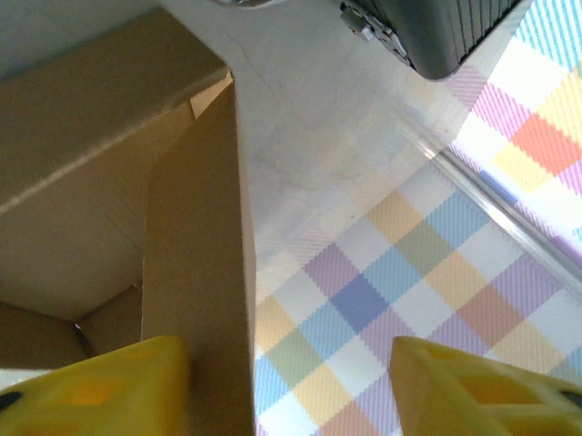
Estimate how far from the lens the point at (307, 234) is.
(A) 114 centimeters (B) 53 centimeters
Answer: B
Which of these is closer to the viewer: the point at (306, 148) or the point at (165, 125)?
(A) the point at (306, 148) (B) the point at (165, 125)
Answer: B
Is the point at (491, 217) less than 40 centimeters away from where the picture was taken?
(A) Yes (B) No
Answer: B
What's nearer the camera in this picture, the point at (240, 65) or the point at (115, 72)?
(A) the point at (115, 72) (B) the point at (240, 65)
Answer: A
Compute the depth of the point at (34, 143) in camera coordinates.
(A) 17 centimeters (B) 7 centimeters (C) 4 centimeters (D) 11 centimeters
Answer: D
